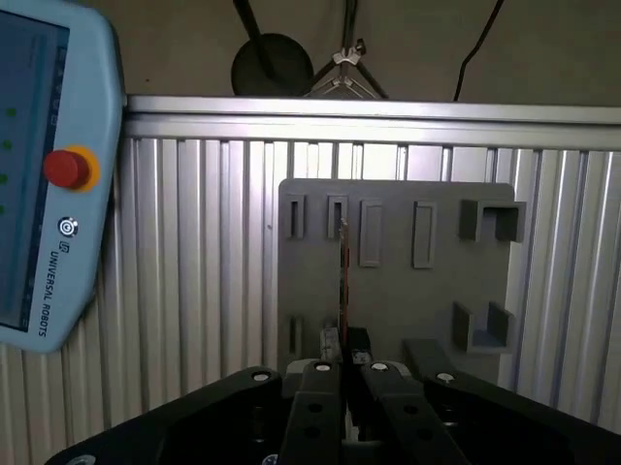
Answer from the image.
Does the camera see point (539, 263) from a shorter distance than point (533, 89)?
Yes.

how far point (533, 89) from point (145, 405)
1298 millimeters.

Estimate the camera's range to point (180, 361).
369 millimeters.

